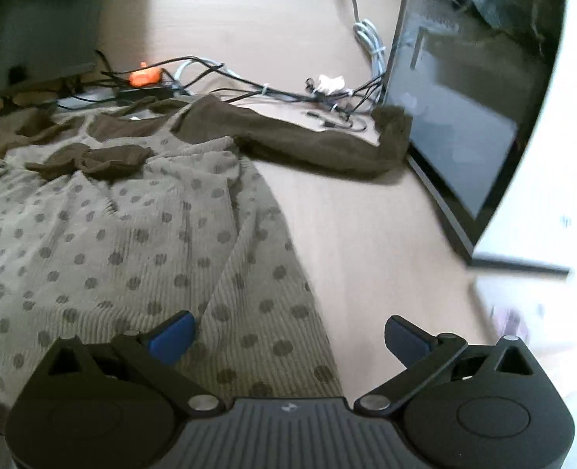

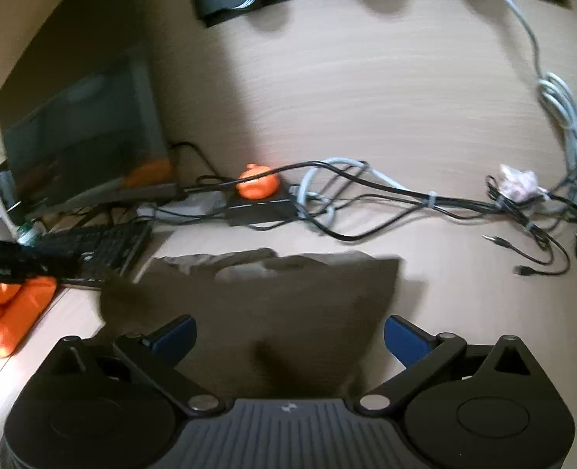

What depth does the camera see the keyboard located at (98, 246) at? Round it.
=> The range from the camera to the keyboard located at (98, 246) is 0.40 metres.
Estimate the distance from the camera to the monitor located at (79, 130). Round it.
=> Along the camera's viewing axis, the monitor located at (79, 130) is 0.36 metres out.
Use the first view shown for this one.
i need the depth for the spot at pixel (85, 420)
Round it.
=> From the lens, the spot at pixel (85, 420) is about 0.04 metres away.
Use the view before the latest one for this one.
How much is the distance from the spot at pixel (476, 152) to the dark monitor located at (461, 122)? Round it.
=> Straight-line distance, the spot at pixel (476, 152) to the dark monitor located at (461, 122): 0.04 metres.
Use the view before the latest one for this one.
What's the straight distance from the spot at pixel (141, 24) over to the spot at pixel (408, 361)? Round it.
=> The segment joining the spot at pixel (141, 24) and the spot at pixel (408, 361) has a length of 0.65 metres.
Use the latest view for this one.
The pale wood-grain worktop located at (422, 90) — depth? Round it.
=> The pale wood-grain worktop located at (422, 90) appears at a camera distance of 0.28 metres.
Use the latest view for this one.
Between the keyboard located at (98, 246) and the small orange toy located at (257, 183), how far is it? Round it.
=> The keyboard located at (98, 246) lies at a distance from the small orange toy located at (257, 183) of about 0.28 metres.
